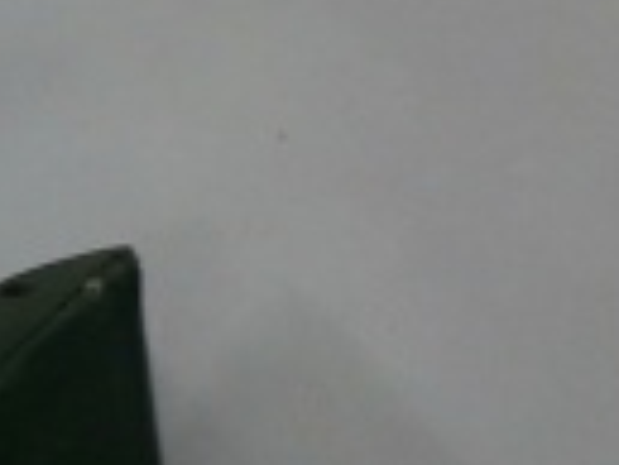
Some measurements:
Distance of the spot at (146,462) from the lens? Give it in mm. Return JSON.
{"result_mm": 101}
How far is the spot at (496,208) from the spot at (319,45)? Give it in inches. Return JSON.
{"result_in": 1.2}
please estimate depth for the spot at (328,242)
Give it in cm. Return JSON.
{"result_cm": 11.1}
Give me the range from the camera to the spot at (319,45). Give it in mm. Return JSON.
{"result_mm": 123}
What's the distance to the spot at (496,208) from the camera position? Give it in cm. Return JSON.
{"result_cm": 10.9}
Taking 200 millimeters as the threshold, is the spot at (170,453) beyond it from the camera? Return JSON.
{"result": false}
